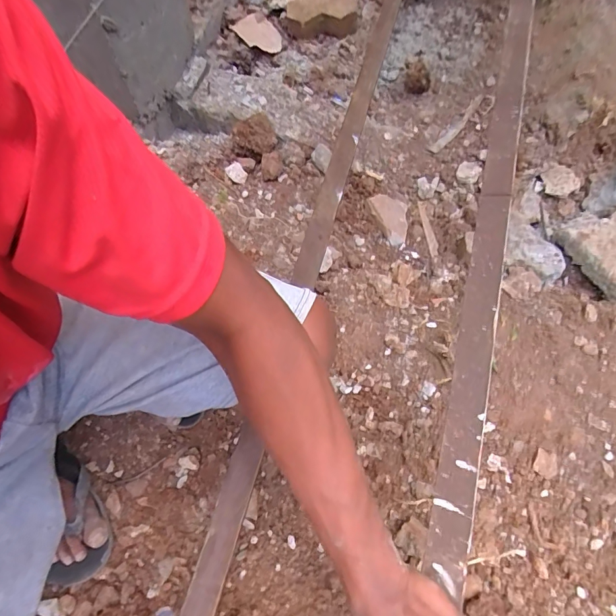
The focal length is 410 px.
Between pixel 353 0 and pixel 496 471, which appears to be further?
pixel 353 0

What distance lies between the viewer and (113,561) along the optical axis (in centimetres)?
61.5

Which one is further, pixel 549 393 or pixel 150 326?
pixel 549 393

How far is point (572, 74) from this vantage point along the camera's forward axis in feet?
3.298

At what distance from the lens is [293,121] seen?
102.2 centimetres

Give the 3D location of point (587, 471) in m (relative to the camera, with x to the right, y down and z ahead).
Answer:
(0.386, 0.226, 0.560)

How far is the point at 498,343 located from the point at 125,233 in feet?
2.006

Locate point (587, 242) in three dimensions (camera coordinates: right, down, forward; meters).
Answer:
(0.534, -0.126, 0.777)

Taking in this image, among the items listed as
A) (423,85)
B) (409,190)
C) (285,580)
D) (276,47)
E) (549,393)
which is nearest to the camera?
(285,580)

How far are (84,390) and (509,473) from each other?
54.1cm

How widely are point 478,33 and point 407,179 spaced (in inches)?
18.79

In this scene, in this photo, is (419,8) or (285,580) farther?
(419,8)

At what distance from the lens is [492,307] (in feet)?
1.458

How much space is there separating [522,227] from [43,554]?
3.084ft

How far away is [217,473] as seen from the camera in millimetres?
666

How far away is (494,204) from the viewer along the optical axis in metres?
0.504

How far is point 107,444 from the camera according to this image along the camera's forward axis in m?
0.690

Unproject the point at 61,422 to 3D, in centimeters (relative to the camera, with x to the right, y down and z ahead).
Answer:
(-29.9, 13.9, 49.2)

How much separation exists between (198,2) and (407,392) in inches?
48.82

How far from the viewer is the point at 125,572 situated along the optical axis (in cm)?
60.6

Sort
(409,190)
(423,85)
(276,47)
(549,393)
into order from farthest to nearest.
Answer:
1. (276,47)
2. (423,85)
3. (409,190)
4. (549,393)

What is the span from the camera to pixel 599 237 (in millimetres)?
765

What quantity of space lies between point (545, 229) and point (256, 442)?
2.673 feet
